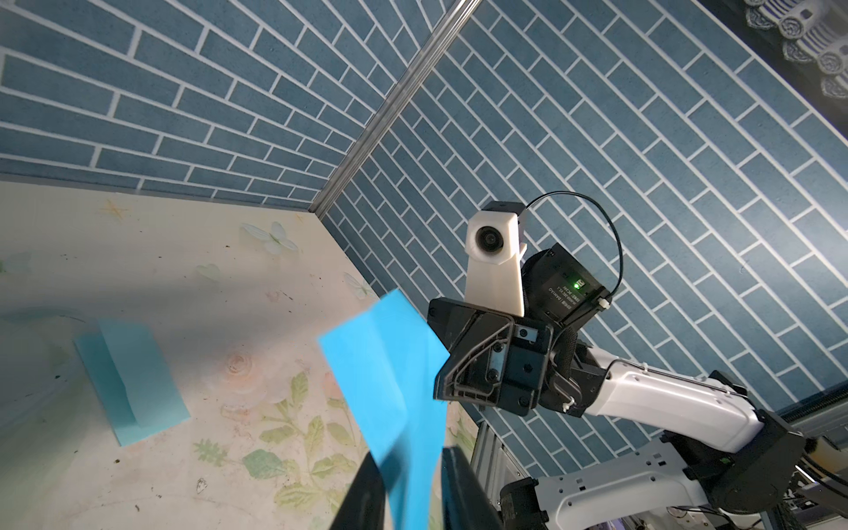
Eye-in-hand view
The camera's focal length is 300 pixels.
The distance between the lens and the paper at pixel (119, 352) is 31.6cm.
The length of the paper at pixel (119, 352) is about 13.2cm.
